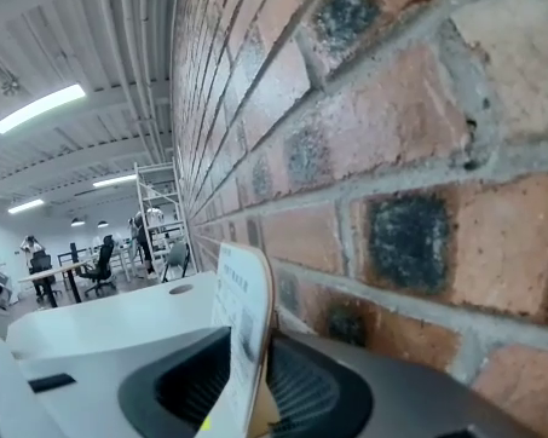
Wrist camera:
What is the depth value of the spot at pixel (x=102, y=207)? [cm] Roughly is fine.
Roughly 314 cm

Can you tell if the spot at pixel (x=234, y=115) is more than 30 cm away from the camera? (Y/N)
N

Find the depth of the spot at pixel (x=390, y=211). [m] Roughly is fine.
Roughly 0.08 m

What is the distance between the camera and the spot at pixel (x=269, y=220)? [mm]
Roughly 197 mm

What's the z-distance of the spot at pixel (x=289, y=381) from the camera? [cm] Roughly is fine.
Roughly 7 cm

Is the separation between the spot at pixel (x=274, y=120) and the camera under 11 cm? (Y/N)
N

